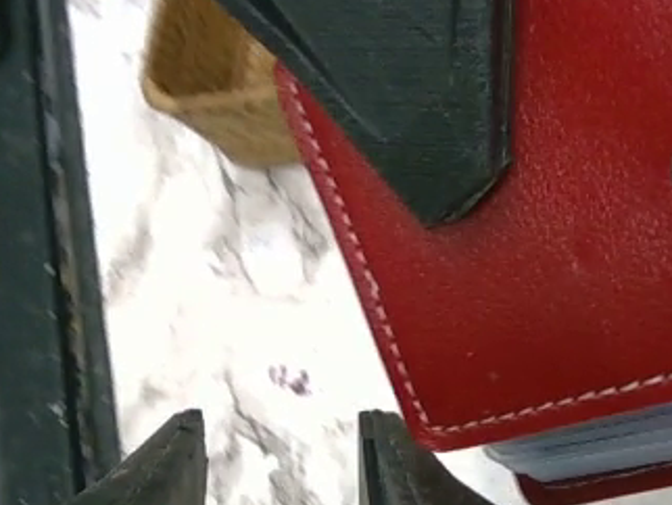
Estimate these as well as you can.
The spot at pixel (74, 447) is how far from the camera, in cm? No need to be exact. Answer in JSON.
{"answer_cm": 37}
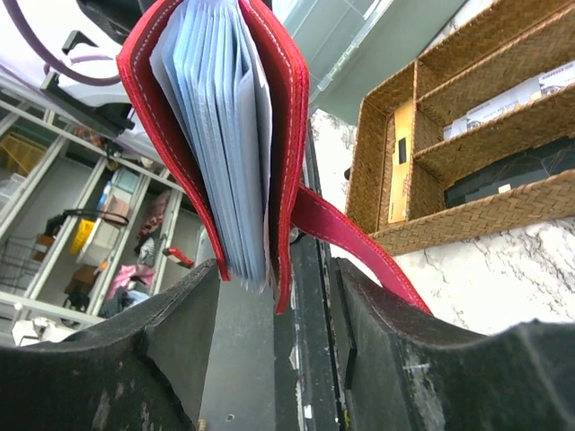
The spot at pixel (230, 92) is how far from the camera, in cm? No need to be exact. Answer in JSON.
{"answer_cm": 8}
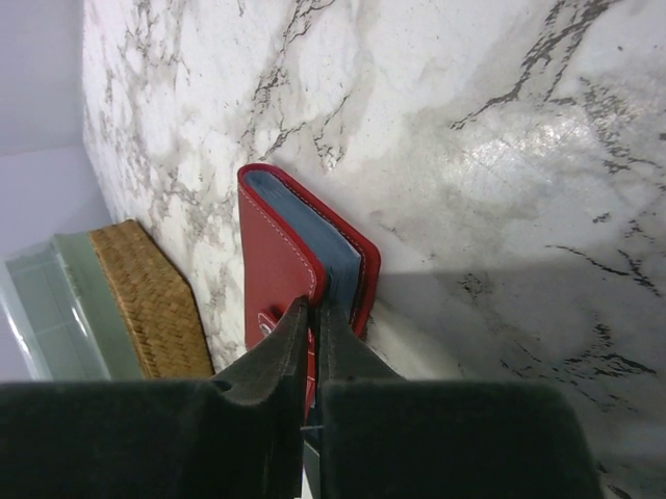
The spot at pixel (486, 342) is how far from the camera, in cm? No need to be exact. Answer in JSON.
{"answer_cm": 11}
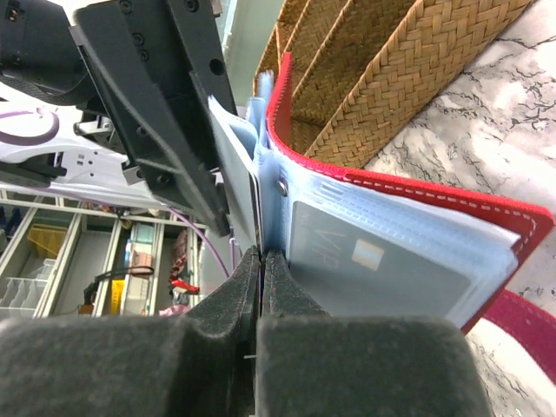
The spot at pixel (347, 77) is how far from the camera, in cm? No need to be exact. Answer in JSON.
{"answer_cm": 33}
